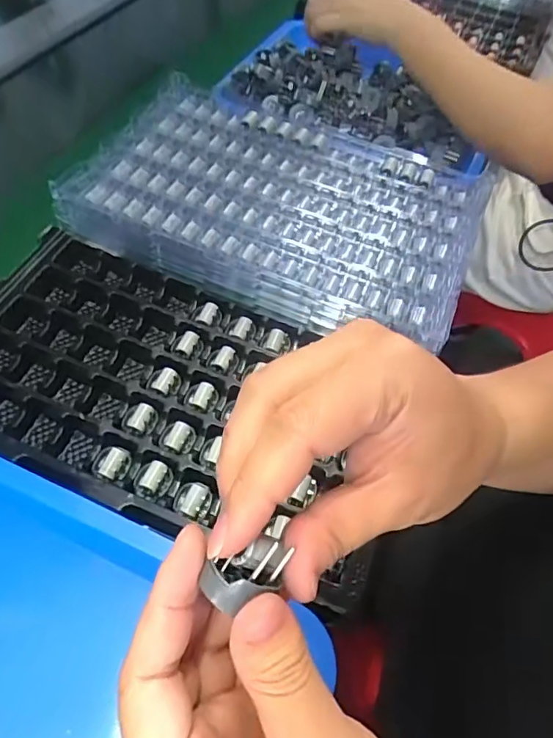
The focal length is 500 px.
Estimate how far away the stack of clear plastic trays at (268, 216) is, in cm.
48.8
